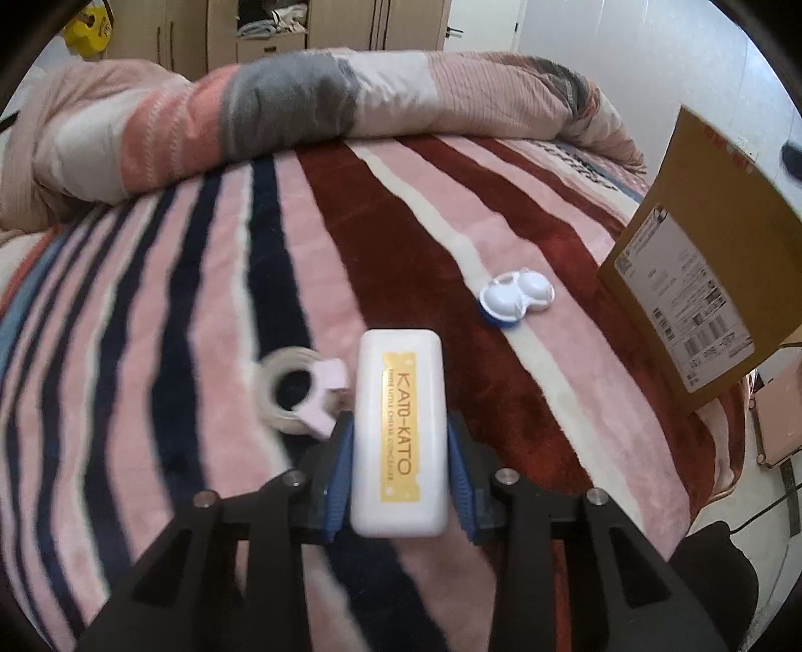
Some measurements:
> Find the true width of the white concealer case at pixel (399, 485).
34 mm
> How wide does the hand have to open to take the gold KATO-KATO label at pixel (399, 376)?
13 mm
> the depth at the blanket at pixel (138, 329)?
159 mm
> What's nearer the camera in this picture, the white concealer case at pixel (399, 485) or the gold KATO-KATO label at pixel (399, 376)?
the white concealer case
